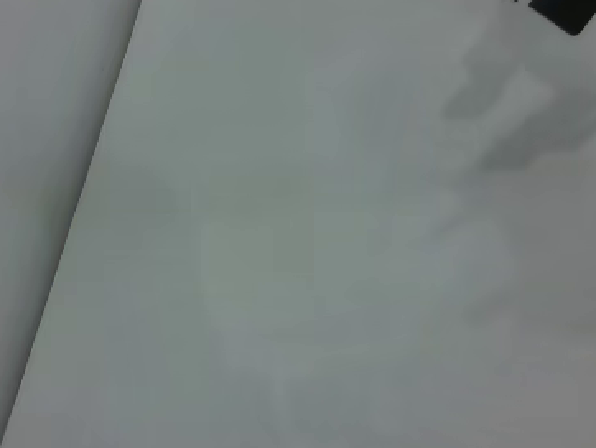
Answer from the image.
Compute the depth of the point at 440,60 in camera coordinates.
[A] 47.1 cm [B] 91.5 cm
[A]
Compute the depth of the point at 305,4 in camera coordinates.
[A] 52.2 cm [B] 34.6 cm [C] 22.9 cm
[A]
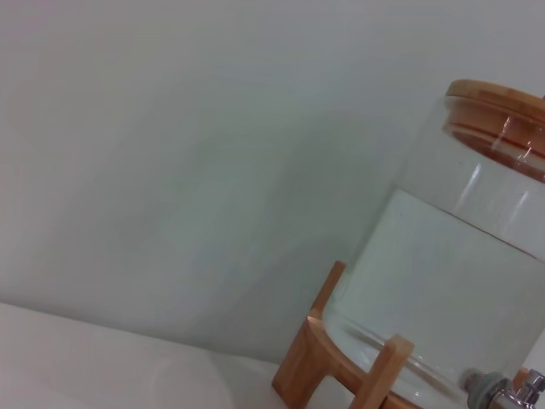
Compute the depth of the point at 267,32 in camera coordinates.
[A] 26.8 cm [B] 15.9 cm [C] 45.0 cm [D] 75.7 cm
[C]
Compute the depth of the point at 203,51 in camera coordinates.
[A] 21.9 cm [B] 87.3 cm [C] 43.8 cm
[C]
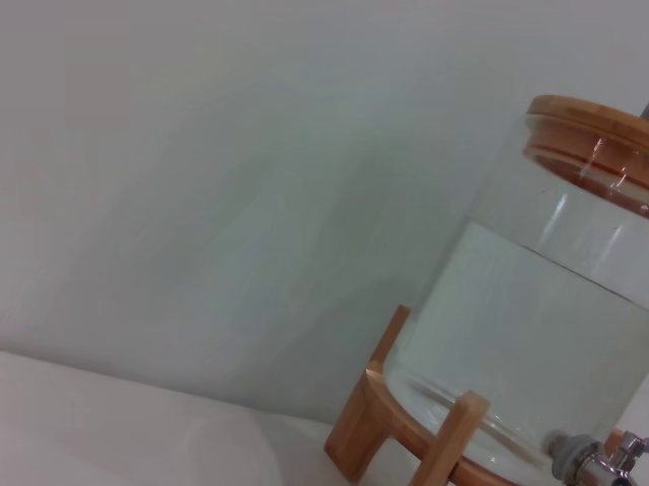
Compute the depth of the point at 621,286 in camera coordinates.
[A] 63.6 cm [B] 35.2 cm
[B]
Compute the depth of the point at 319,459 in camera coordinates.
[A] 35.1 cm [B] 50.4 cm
[B]
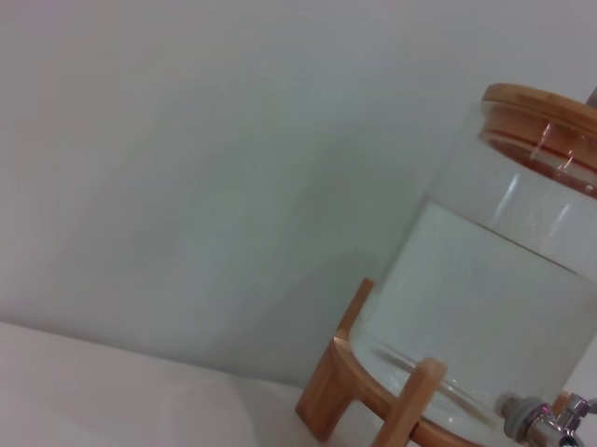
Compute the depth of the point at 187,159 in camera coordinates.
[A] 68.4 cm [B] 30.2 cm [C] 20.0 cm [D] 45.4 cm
[D]
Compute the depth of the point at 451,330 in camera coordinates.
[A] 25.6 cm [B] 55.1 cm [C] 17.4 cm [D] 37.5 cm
[D]
